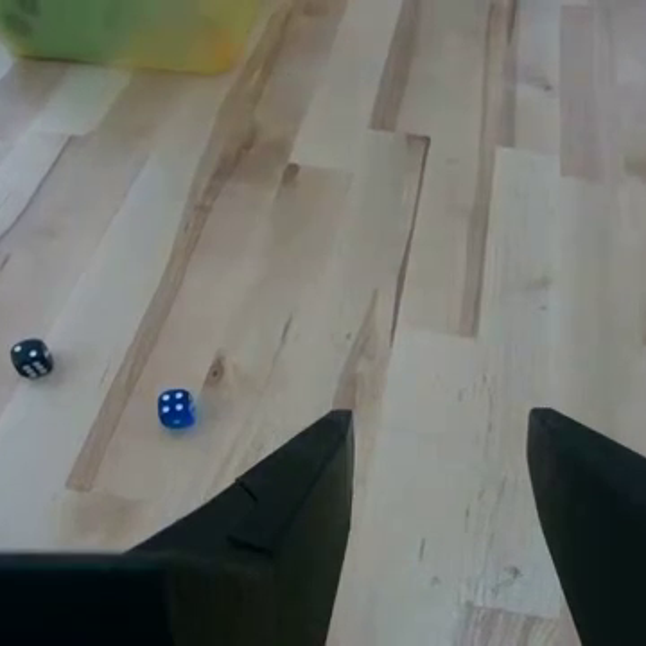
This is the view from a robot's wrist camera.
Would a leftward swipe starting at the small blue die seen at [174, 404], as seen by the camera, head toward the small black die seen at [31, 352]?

Yes

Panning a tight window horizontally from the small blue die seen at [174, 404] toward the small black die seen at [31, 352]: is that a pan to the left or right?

Left

